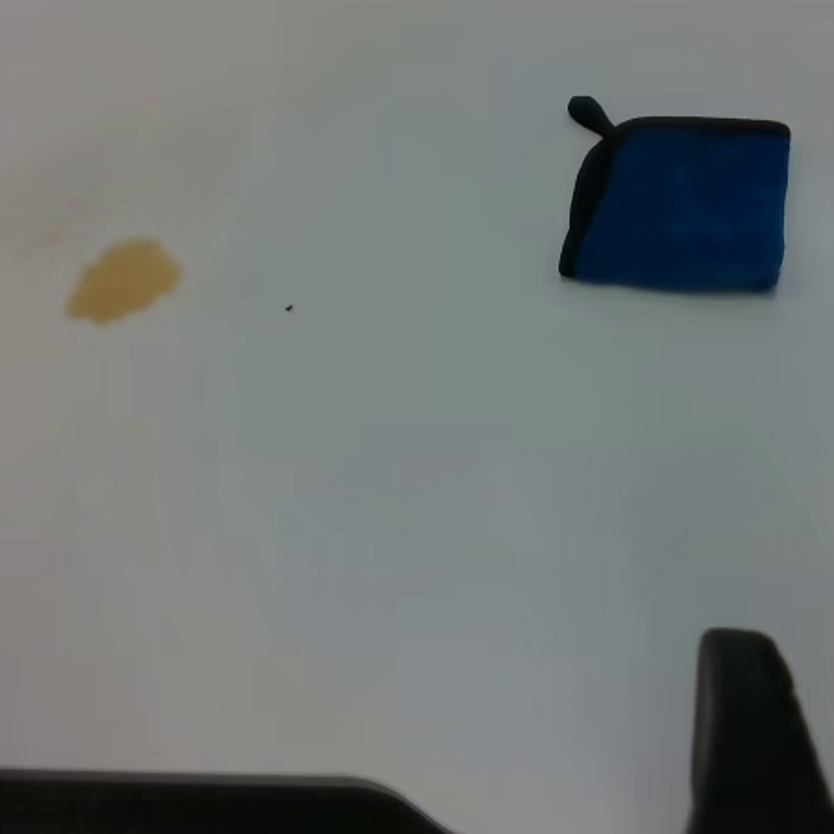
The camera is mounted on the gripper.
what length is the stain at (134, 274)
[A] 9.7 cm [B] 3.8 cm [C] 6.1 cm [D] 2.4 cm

C

